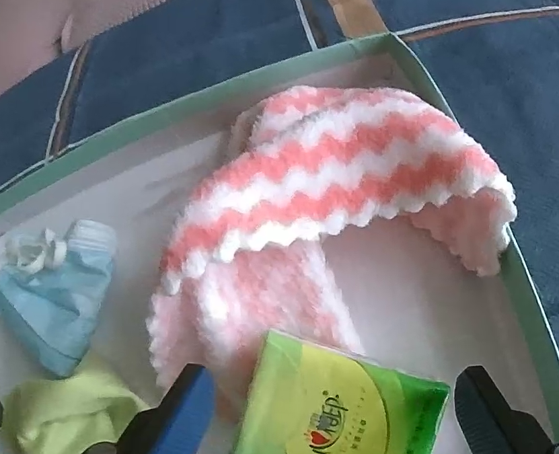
Question: If you measured from the camera, would the surface at (486, 9) or the surface at (301, 270) be closer?
Answer: the surface at (301, 270)

Question: Check whether the surface at (5, 194) lies at a greater depth than the surface at (42, 393).
Answer: yep

Question: Measure the surface at (301, 270) to the surface at (486, 9), straight line. Roughly is fine.
Answer: 8 inches

Question: does the surface at (313, 227) sit closer to the lens than the surface at (7, 216) does
Answer: yep

Question: What's the camera depth reading for the surface at (322, 352)? Roughly is fine.
Answer: 5 inches

Question: Tell me the distance between the surface at (7, 216) and the surface at (42, 393). Roughly is fine.
Answer: 6 inches

